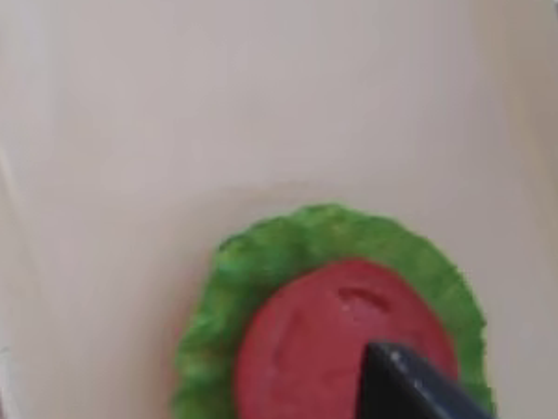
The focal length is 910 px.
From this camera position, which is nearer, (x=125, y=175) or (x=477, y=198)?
(x=125, y=175)

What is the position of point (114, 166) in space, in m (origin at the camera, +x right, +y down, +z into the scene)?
(-0.057, -0.015, 0.311)

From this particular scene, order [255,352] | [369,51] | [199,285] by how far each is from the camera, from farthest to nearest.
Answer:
[369,51]
[199,285]
[255,352]

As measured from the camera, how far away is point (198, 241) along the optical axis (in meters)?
0.322

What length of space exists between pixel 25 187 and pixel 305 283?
9.9 cm

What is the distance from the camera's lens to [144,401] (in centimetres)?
31.0

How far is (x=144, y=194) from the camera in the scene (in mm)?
315

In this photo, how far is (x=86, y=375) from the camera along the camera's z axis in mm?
302

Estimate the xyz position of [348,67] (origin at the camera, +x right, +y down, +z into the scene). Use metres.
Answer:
(0.027, -0.054, 0.354)

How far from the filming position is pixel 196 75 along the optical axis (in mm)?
326

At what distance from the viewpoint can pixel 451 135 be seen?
374 mm

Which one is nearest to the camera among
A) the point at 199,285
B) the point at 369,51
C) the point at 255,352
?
the point at 255,352

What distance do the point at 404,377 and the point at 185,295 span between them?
21.7 cm

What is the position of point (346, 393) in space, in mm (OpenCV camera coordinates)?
(22, 60, 308)

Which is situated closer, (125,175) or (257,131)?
(125,175)

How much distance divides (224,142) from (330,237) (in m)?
0.051

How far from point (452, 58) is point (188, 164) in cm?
12.2

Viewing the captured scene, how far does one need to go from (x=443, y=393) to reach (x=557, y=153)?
302 millimetres

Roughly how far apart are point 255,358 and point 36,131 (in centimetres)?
10.5

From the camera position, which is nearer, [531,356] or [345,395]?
[345,395]

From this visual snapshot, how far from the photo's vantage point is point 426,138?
36.8 cm

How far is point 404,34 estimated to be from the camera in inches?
14.42

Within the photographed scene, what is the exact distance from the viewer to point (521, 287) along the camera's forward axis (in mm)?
382
